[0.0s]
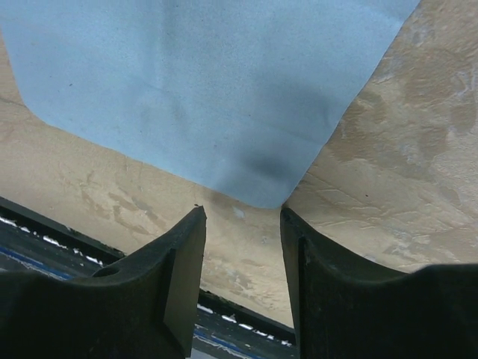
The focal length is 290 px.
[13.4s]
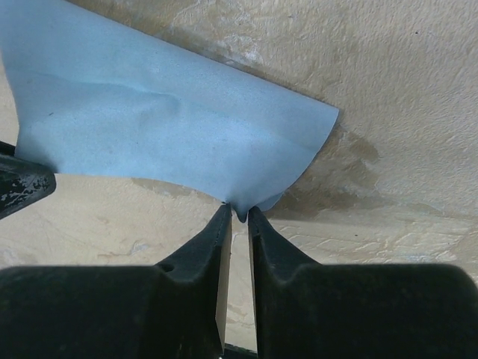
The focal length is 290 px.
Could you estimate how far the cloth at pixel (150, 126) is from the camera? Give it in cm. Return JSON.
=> {"result_cm": 12.9}
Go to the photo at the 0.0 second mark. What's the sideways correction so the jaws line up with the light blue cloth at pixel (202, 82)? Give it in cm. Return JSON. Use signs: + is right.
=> {"right_cm": -1.5}
